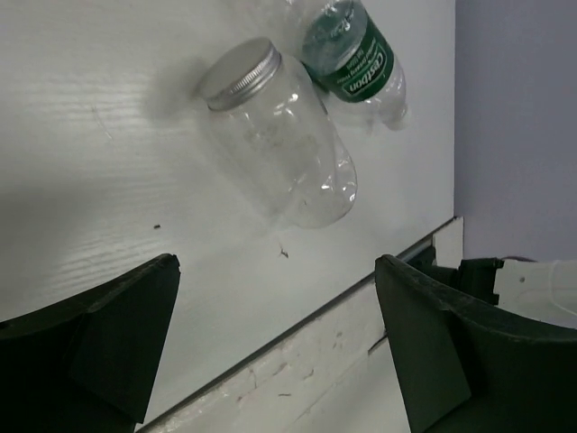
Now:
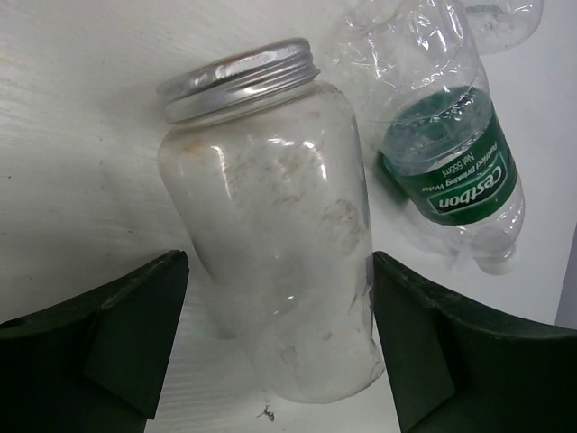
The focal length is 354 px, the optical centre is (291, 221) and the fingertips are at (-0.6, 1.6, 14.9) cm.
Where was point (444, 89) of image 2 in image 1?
[333, 10]
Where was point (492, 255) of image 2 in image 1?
[393, 116]
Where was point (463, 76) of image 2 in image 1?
out of view
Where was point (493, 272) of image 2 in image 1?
[398, 129]
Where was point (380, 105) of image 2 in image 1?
[293, 27]
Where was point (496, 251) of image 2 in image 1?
[394, 111]
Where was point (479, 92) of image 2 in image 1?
[356, 5]
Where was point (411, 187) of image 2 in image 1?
[329, 82]
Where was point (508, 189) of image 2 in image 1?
[389, 66]
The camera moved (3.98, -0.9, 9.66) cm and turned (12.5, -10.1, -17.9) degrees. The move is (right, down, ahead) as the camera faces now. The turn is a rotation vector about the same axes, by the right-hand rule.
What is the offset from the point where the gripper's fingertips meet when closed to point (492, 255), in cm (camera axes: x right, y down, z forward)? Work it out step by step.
In image 1: (393, 116)
Lens distortion: small, but the parallax is too slight for a reliable depth
Depth by eye: about 25.9 cm
Right of the camera: about 14.9 cm
Down from the camera: about 2.5 cm
From the fingertips = (right, down, depth) - fingertips = (14.9, 2.5, 25.9) - (-0.6, 1.6, 14.9) = (15.5, 0.9, 11.0) cm
Between the fingers? no
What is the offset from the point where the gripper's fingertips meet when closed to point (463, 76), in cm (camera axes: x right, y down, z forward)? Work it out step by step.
In image 1: out of view, so can't triangulate
Depth by eye: about 17.0 cm
Right of the camera: about 8.4 cm
Down from the camera: about -7.1 cm
From the fingertips = (right, down, depth) - fingertips = (8.4, -7.1, 17.0) - (-0.6, 1.6, 14.9) = (9.0, -8.7, 2.1) cm
Between the fingers? no
